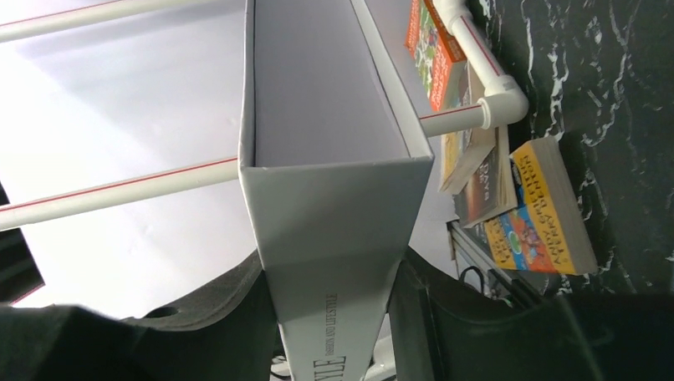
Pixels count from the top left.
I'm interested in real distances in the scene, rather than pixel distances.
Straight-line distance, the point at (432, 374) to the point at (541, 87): 355 millimeters.
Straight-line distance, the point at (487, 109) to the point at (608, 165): 125 millimeters.
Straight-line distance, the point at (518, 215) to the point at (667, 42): 227 millimeters.
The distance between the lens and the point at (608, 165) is 278 millimeters.
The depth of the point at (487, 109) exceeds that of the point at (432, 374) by 295 millimeters.
